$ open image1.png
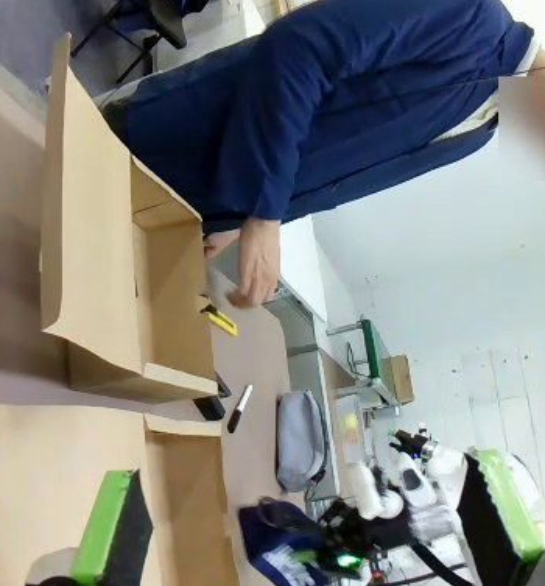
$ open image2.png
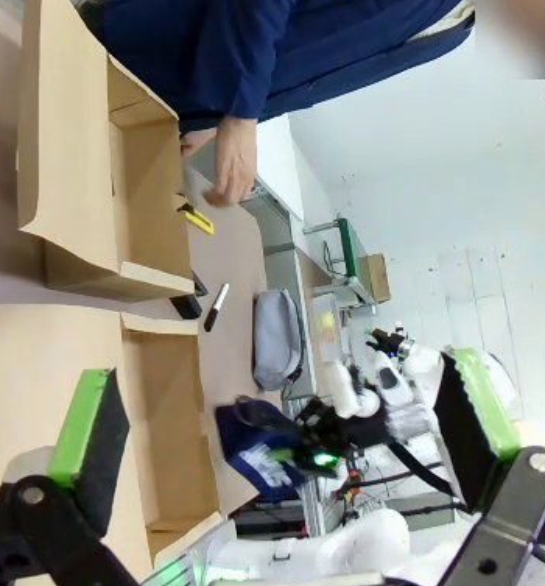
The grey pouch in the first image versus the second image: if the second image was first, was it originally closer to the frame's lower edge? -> no
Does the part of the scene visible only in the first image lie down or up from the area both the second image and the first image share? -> up
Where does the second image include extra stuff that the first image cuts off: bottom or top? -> bottom
